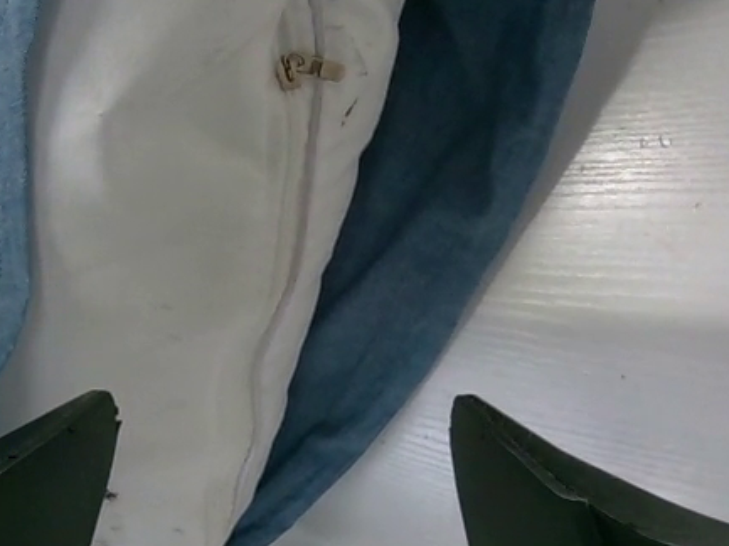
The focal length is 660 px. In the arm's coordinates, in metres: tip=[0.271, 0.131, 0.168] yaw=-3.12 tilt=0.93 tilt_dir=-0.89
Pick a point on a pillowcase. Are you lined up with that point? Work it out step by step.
Pillowcase: pixel (460, 125)
Spot straight below the gripper: (532, 316)
Offset right in the image ≈ -0.029 m
Offset up in the image ≈ 0.074 m
Image right, in the arm's axes = (cos(yaw), sin(yaw)) = (cos(-3.12), sin(-3.12)) = (-1.000, -0.022)
Image up, in the arm's axes = (-sin(yaw), cos(yaw)) = (0.022, -1.000)
Move = offset right × image right + offset up × image up = -0.029 × (-1.000, -0.022) + 0.074 × (0.022, -1.000) = (0.031, -0.073) m
Goal = tip + move = (0.271, 0.131) + (0.031, -0.073) = (0.302, 0.058) m
Length of the move = √(0.031² + (-0.073)²) = 0.079 m
Lined up (within 0.02 m)? 0.079 ≥ 0.02, so no
